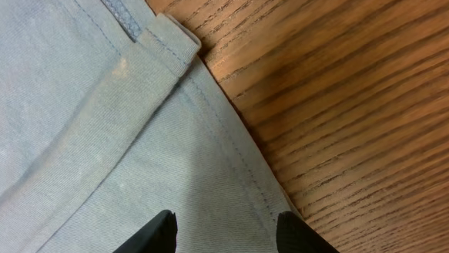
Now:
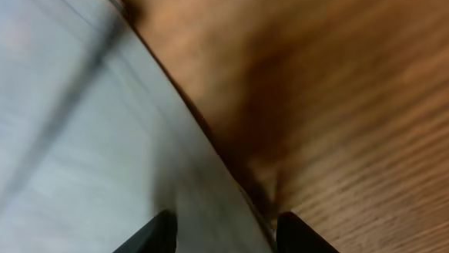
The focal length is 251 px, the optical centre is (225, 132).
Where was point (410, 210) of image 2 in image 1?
[408, 222]
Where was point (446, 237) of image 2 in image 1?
[438, 246]
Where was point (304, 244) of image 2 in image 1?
on the gripper
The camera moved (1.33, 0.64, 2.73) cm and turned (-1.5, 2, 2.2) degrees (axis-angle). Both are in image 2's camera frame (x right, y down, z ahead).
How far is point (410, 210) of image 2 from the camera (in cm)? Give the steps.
Same point in image 1: (408, 222)
Lens distortion: small
Without the rotation = (408, 222) rotated by (1.5, -2, -2.2) degrees = (396, 206)
Disparity in x = 396 − 410 = -14 px
Pixels from centre = 396 − 225 = 171 px
Depth = (focal length × move right − pixels from centre × move ahead) ÷ disparity = (251 × 1.33 − 171 × 2.73) ÷ (-14) = (333.83 − 466.83) ÷ (-14) = -133 ÷ (-14) = 9.5 cm
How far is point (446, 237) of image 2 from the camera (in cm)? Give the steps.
Same point in image 1: (438, 246)
Lens distortion: small
Without the rotation = (438, 246) rotated by (1.5, -2, -2.2) degrees = (425, 227)
Disparity in x = 425 − 446 = -21 px
Pixels from centre = 425 − 225 = 200 px
Depth = (focal length × move right − pixels from centre × move ahead) ÷ disparity = (251 × 1.33 − 200 × 2.73) ÷ (-21) = (333.83 − 546) ÷ (-21) = -212.17 ÷ (-21) = 10.1 cm
